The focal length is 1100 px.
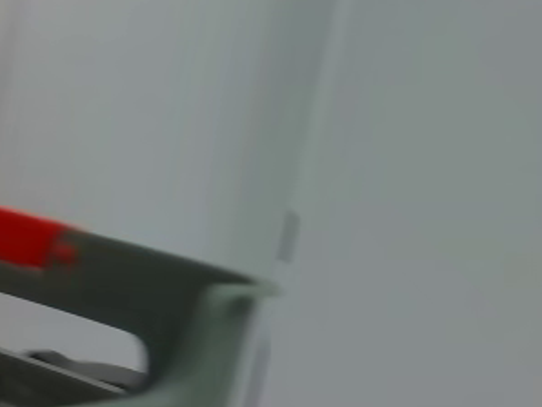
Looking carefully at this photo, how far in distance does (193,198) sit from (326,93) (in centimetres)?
19.9

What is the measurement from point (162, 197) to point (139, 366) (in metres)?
0.124

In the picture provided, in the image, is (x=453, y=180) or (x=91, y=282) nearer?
(x=91, y=282)

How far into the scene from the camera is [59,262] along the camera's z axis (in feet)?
1.617

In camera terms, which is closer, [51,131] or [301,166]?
[51,131]

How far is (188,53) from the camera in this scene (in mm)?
782

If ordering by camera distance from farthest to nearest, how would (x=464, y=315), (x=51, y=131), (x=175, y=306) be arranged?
1. (x=464, y=315)
2. (x=51, y=131)
3. (x=175, y=306)

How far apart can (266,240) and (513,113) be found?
22.9 cm

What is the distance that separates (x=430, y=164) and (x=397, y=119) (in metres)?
0.049

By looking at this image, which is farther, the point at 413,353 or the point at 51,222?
the point at 413,353

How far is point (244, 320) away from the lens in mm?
399

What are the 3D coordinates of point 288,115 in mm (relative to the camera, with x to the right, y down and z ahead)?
(14, -74, 923)

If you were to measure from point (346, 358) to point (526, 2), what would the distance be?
1.083 ft

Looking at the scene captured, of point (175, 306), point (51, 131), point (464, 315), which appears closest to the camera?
point (175, 306)

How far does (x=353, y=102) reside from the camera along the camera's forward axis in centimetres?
95.3

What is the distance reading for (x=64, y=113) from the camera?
67.8 cm

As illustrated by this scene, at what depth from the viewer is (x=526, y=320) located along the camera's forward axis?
883 millimetres

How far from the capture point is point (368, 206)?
94.0 cm

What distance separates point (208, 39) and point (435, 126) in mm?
228

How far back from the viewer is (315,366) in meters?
0.948

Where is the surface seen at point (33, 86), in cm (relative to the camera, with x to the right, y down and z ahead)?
(-13.9, -6.9, 64.9)

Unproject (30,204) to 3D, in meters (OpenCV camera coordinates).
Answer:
(-0.145, 0.001, 0.665)

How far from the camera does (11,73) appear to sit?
63.1 centimetres
